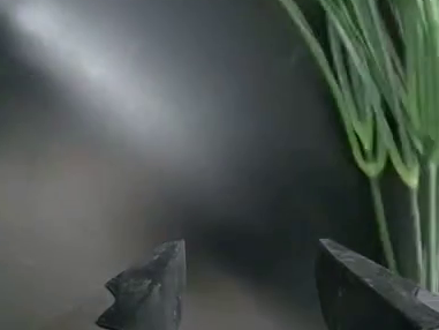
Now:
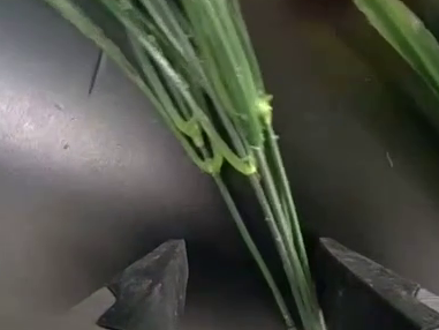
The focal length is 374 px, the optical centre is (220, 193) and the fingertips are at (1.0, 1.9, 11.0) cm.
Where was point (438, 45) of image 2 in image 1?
out of view
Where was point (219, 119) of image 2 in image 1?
[397, 129]
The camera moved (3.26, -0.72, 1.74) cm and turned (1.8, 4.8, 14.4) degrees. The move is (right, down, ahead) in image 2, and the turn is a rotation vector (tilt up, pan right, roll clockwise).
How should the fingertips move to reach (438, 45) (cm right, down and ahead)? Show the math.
In image 1: out of view, so can't triangulate
Depth by eye ≈ 9.2 cm
Right of the camera = (x − centre x) × depth ÷ focal length = (438 − 220) × 9.2 ÷ 374 = 5.4 cm
Down from the camera = (y − centre y) × depth ÷ focal length = (45 − 193) × 9.2 ÷ 374 = -3.6 cm
Offset = (right, down, depth) − fingertips = (5.4, -3.6, 9.2) − (1.0, 1.9, 11.0) = (4.4, -5.5, -1.8) cm
Would closing now pinch that exact spot? no
